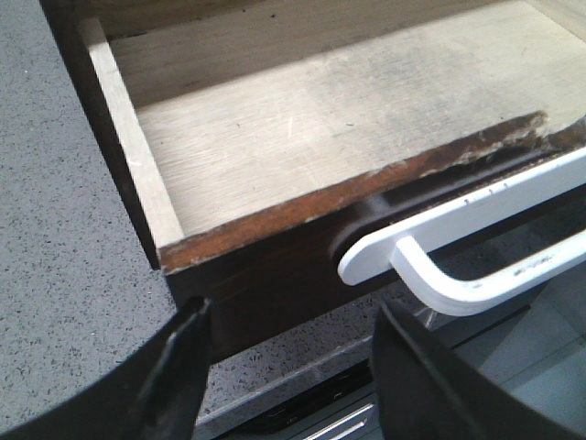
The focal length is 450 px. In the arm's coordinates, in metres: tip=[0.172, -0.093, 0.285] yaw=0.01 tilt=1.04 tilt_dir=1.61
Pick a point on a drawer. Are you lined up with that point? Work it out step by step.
Drawer: pixel (267, 130)
Spot straight below the gripper: (293, 408)
Error right in the image ≈ -0.016 m
Error up in the image ≈ 0.150 m
Image right, in the arm's axes = (cos(yaw), sin(yaw)) = (cos(0.01), sin(0.01)) = (1.000, 0.010)
Image up, in the arm's axes = (-sin(yaw), cos(yaw)) = (-0.010, 1.000)
Move = error right × image right + error up × image up = -0.016 × (1.000, 0.010) + 0.150 × (-0.010, 1.000) = (-0.018, 0.150) m
New position = tip + move = (0.172, -0.093) + (-0.018, 0.150) = (0.154, 0.057) m
Length of the move = √((-0.018)² + 0.150²) = 0.151 m
Lined up (within 0.02 m)? 0.151 ≥ 0.02, so no
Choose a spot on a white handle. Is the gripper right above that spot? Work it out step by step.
White handle: pixel (449, 295)
Spot straight below the gripper: (293, 408)
Error right in the image ≈ 0.050 m
Error up in the image ≈ 0.021 m
Image right, in the arm's axes = (cos(yaw), sin(yaw)) = (cos(0.01), sin(0.01)) = (1.000, 0.010)
Image up, in the arm's axes = (-sin(yaw), cos(yaw)) = (-0.010, 1.000)
Move = error right × image right + error up × image up = 0.050 × (1.000, 0.010) + 0.021 × (-0.010, 1.000) = (0.050, 0.022) m
New position = tip + move = (0.172, -0.093) + (0.050, 0.022) = (0.222, -0.071) m
Length of the move = √(0.050² + 0.022²) = 0.055 m
Lined up (within 0.02 m)? 0.055 ≥ 0.02, so no
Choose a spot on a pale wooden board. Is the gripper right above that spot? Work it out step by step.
Pale wooden board: pixel (249, 132)
Spot straight below the gripper: (293, 408)
Error right in the image ≈ -0.028 m
Error up in the image ≈ 0.148 m
Image right, in the arm's axes = (cos(yaw), sin(yaw)) = (cos(0.01), sin(0.01)) = (1.000, 0.010)
Image up, in the arm's axes = (-sin(yaw), cos(yaw)) = (-0.010, 1.000)
Move = error right × image right + error up × image up = -0.028 × (1.000, 0.010) + 0.148 × (-0.010, 1.000) = (-0.029, 0.148) m
New position = tip + move = (0.172, -0.093) + (-0.029, 0.148) = (0.143, 0.055) m
Length of the move = √((-0.029)² + 0.148²) = 0.151 m
Lined up (within 0.02 m)? 0.151 ≥ 0.02, so no
